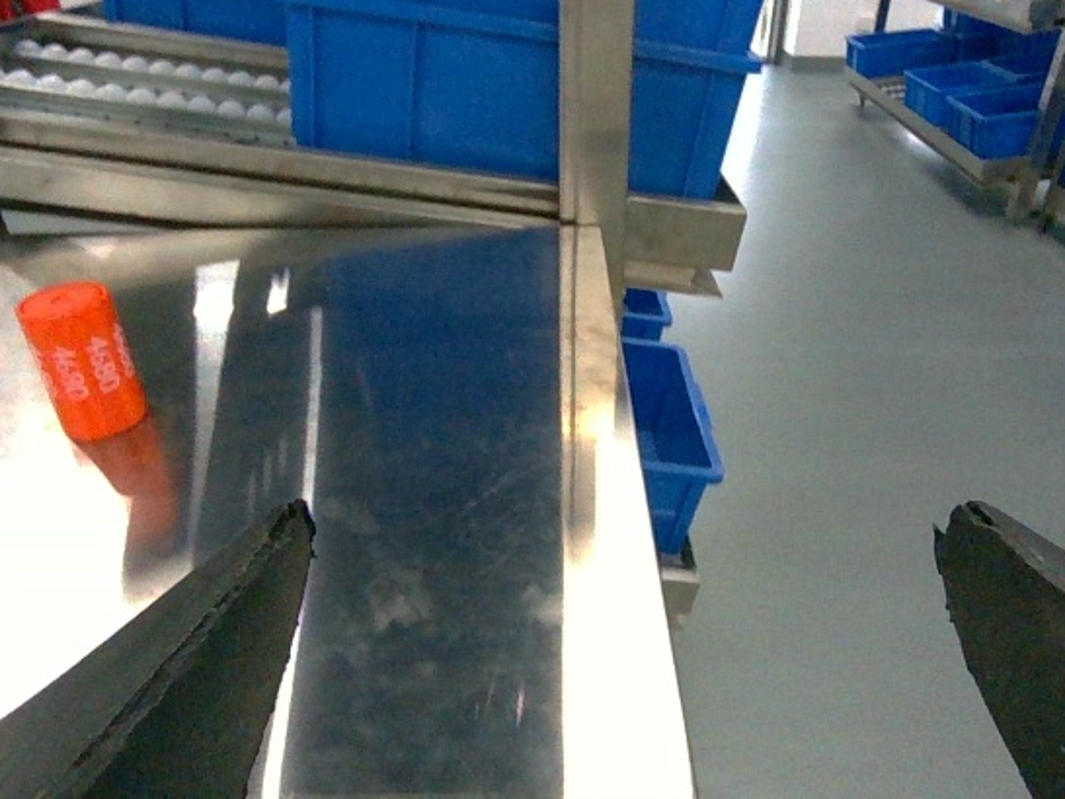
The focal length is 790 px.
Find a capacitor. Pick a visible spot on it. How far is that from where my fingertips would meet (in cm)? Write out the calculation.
Where the fingertips would meet: at (619, 526), depth ≈ 10.1 cm
Capacitor: at (80, 361), depth ≈ 43.5 cm
Ahead = object depth - fingertip depth = 43.5 - 10.1 = 33.4 cm
Right of the fingertips ≈ -27.1 cm
Down from the fingertips ≈ -1.6 cm
Distance = sqrt(ahead^2 + right^2 + down^2) = sqrt(33.4^2 + (-27.1)^2 + (-1.6)^2) = 43.0 cm
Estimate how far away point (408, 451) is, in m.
0.452
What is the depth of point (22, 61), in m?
1.045
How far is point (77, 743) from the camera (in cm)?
6.4
